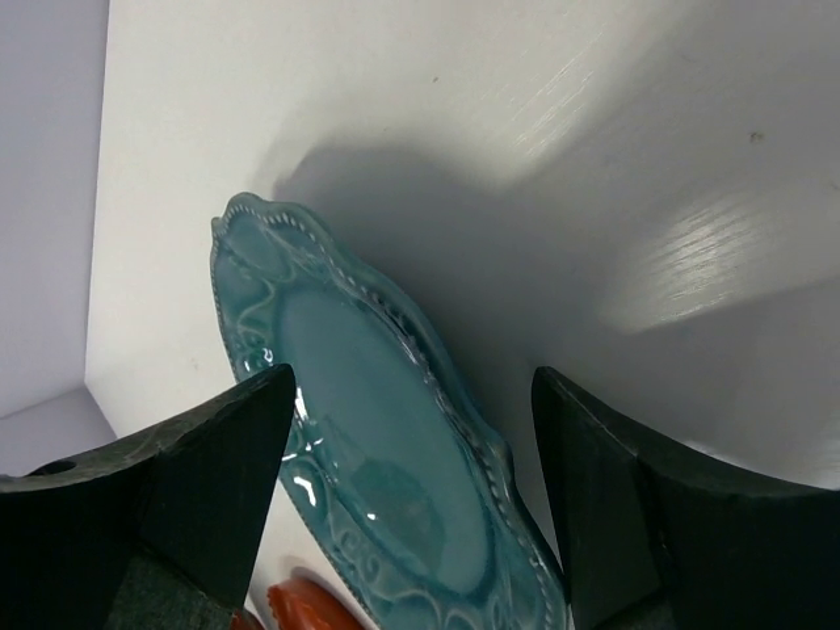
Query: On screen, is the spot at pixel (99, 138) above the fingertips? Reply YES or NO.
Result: YES
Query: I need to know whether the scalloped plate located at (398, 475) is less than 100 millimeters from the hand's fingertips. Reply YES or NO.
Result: YES
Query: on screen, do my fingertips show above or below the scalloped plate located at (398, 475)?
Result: above
